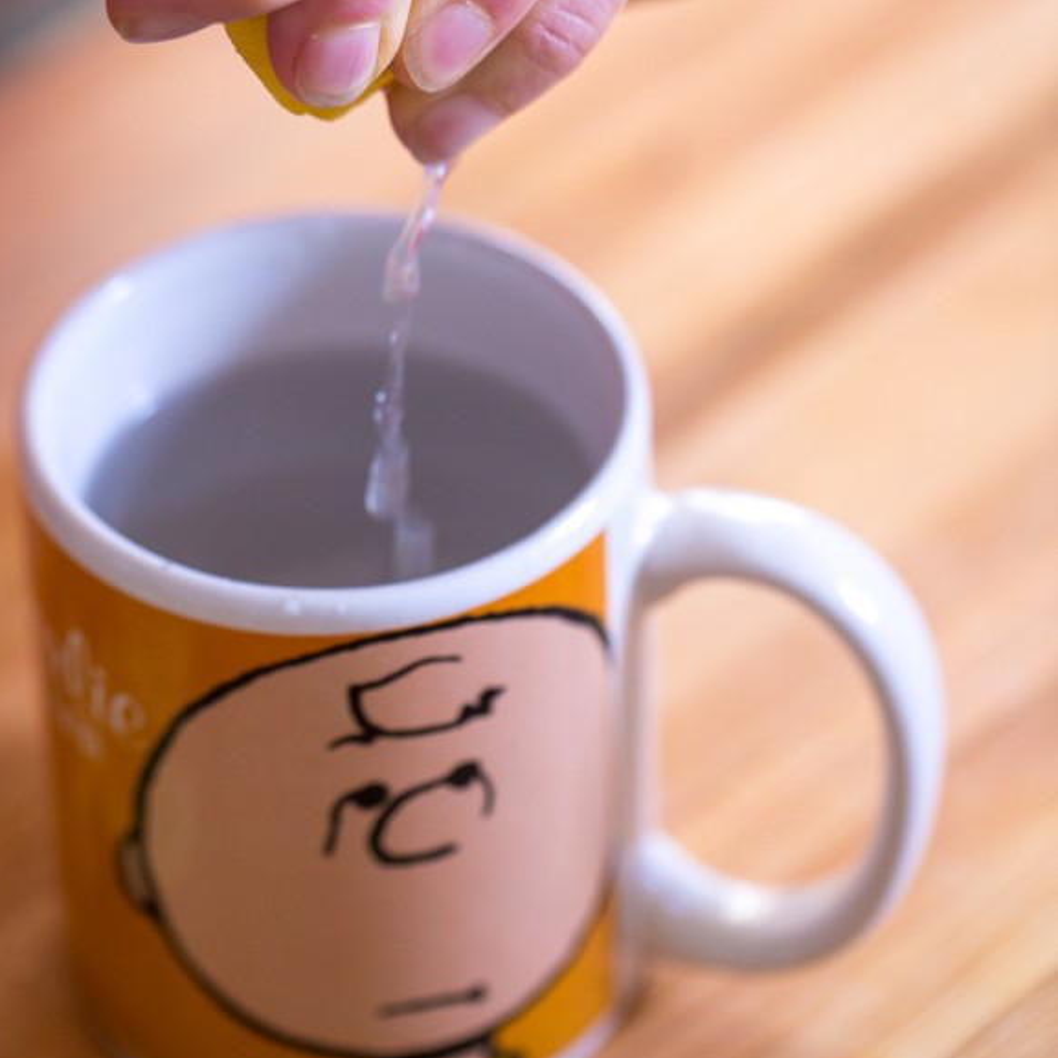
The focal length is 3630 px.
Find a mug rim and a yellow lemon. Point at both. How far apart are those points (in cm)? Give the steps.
Mug rim: pixel (327, 603), depth: about 46.6 cm
Yellow lemon: pixel (258, 37), depth: about 43.1 cm
Offset across the image: about 7.0 cm
Depth offset = 46.6 - 43.1 = 3.5 cm
Straight-line distance = sqrt(offset across the image^2 + depth offset^2) = sqrt(7.0^2 + 3.5^2) = 7.8 cm
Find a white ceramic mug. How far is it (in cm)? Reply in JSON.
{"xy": [406, 719], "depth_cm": 47.5}
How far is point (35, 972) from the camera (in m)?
0.535
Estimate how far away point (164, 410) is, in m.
0.534
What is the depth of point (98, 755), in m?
0.495
